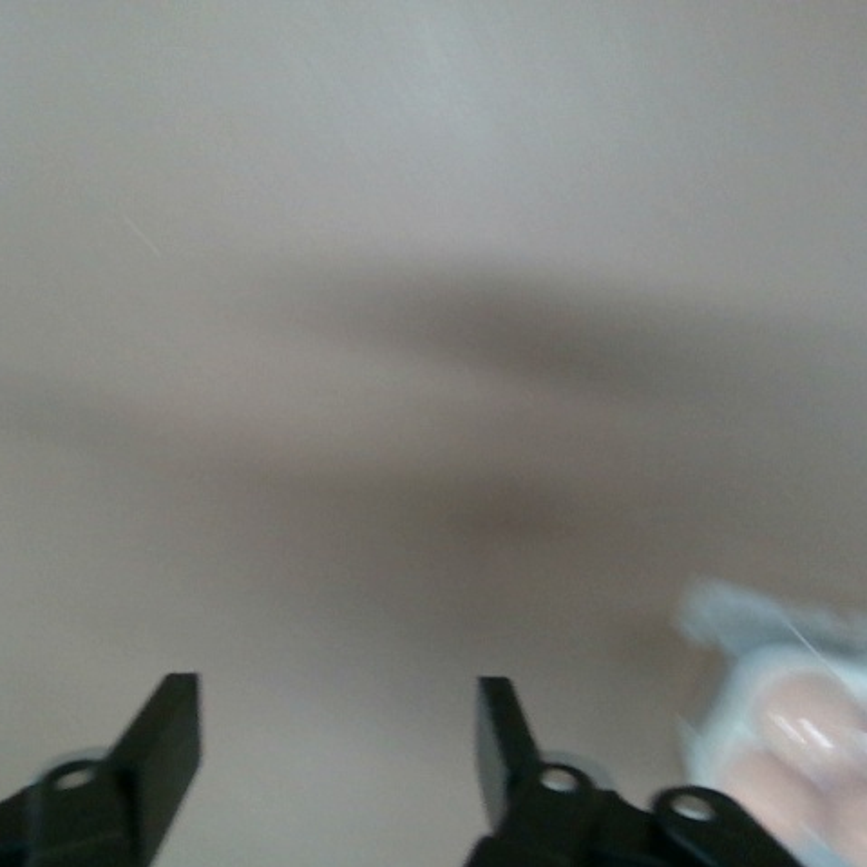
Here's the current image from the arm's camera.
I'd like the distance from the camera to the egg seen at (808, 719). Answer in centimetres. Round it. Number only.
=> 31
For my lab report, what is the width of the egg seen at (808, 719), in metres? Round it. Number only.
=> 0.04
